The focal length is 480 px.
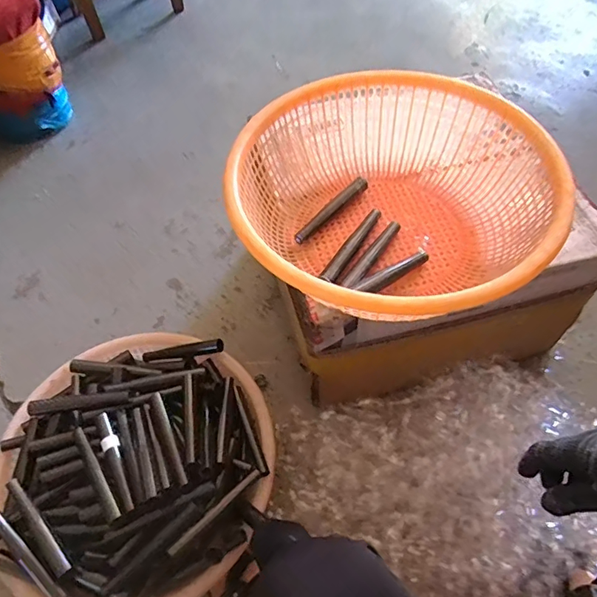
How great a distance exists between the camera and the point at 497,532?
65.4cm

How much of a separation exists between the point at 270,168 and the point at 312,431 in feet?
1.418

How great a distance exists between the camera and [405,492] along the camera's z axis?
721mm

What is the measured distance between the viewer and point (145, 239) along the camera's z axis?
1092 millimetres

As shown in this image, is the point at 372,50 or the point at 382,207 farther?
the point at 372,50

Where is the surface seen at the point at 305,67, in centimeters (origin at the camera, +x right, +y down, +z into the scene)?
(2.1, -69.4, 144.2)

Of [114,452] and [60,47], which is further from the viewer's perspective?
[60,47]

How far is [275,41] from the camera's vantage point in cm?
146.4

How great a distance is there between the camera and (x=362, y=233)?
2.181ft

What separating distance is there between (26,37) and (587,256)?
125.5 centimetres

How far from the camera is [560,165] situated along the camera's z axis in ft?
1.898

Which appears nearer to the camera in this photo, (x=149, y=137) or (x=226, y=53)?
(x=149, y=137)

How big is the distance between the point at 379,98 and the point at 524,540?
665 mm

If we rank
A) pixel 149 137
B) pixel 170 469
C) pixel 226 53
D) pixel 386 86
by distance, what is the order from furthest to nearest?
1. pixel 226 53
2. pixel 149 137
3. pixel 386 86
4. pixel 170 469

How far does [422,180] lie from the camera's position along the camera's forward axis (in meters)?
0.738

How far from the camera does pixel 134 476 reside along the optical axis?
63.2cm

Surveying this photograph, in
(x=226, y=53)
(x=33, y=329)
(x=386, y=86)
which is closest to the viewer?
(x=386, y=86)

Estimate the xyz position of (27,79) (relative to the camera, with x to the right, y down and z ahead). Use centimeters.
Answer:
(-65.4, -52.9, 115.8)

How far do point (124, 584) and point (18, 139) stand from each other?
3.779 feet

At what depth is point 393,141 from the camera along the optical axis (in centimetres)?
74.8

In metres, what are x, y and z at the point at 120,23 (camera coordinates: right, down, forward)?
(-0.571, -0.885, 1.543)

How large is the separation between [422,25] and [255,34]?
21.11 inches

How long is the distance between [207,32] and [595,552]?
1597 millimetres
